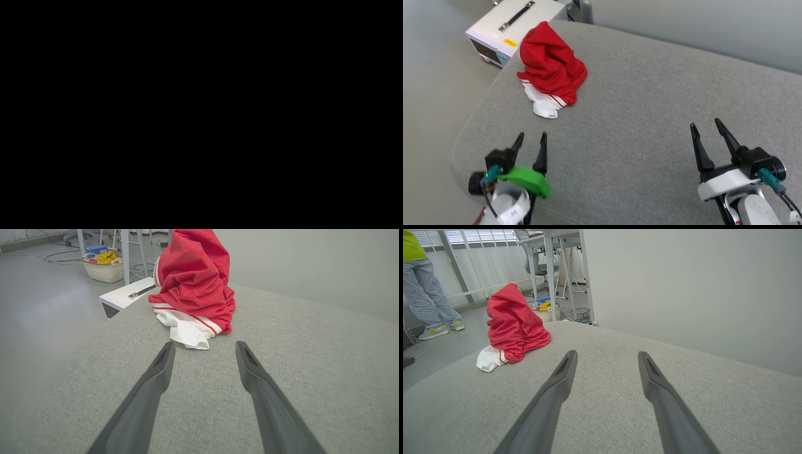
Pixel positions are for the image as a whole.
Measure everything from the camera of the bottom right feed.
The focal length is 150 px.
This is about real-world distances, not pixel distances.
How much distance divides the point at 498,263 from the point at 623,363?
3.40m

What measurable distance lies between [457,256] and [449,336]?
1537 mm

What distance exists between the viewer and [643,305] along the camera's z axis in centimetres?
60.5

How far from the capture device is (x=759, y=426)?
0.17 metres

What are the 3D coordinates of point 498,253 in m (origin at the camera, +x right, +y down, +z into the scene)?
(-1.853, -1.558, 2.658)

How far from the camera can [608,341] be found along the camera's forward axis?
15.32 inches

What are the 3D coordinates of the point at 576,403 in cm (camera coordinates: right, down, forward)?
(-3.8, 9.5, 23.1)

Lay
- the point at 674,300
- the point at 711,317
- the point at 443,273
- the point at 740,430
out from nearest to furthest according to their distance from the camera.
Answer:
the point at 740,430 < the point at 711,317 < the point at 674,300 < the point at 443,273

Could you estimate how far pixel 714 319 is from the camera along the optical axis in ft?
1.53

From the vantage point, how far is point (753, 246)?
0.34 metres

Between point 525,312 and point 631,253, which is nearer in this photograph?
point 525,312

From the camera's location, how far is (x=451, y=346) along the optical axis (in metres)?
1.59

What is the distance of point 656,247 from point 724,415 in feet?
1.61

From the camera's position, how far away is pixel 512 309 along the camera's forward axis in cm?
37.5

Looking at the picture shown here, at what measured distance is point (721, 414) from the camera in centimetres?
19.3

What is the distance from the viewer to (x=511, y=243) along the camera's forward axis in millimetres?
2729

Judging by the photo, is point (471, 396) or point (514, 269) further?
point (514, 269)

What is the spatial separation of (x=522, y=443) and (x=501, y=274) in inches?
138.85

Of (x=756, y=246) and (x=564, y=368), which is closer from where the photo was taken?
(x=564, y=368)

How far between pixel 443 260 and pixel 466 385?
334.4 cm

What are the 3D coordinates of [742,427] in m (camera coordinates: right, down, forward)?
(0.168, 0.104, 0.174)

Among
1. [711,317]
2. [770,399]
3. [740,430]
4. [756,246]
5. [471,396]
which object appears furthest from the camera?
[711,317]

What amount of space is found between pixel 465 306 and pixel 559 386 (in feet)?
11.64
